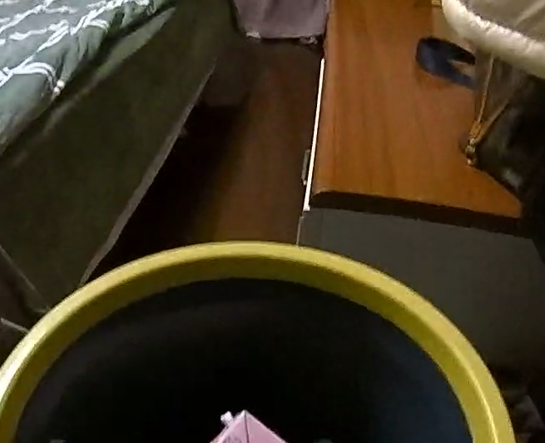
Camera distance of point column 121, row 255? (in mm) Roughly is fine. Say it as you would aloud.
One thousand three hundred seventy-one millimetres
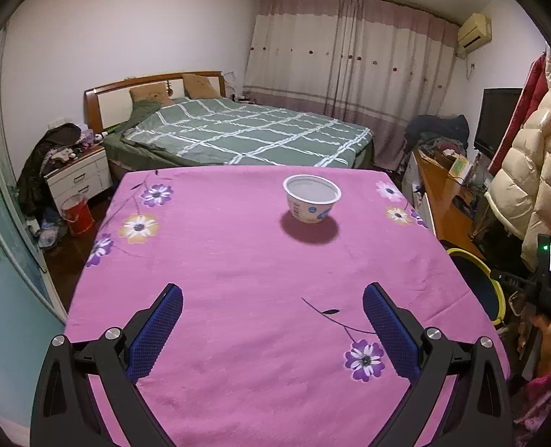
Camera distance of point column 255, row 115? (in mm) Roughly is fine. Say it as you would aloud.
One thousand nine hundred eighty-seven millimetres
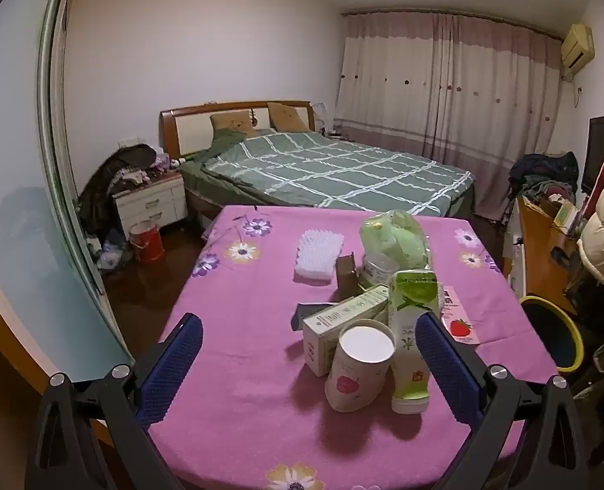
Camera distance of point column 176, row 204? (in mm) Roughly is fine. Say it as you would aloud.
One thousand nine hundred millimetres
